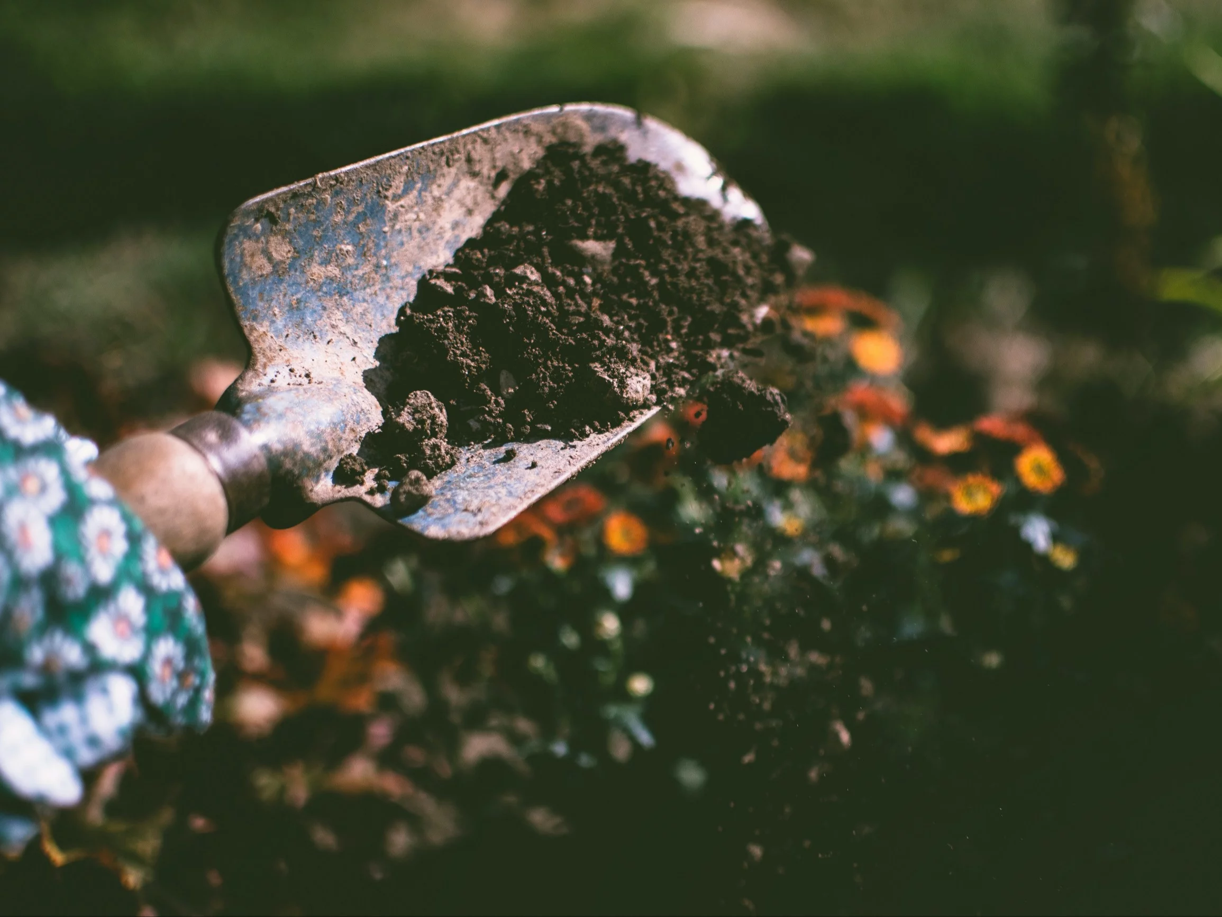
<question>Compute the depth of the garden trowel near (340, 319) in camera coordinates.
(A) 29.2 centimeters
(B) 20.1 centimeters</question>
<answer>(A) 29.2 centimeters</answer>
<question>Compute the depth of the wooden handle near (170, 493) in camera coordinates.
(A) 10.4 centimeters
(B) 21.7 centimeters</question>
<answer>(B) 21.7 centimeters</answer>
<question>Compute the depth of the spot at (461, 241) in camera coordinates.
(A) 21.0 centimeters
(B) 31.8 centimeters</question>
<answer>(B) 31.8 centimeters</answer>
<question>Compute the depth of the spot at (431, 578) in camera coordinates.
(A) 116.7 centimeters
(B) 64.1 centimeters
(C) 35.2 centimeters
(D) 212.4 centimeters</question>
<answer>(C) 35.2 centimeters</answer>
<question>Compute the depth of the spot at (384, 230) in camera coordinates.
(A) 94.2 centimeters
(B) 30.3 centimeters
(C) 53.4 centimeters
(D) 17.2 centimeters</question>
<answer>(B) 30.3 centimeters</answer>
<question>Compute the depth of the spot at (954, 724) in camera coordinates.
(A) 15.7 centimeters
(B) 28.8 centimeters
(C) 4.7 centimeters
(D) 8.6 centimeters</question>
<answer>(B) 28.8 centimeters</answer>
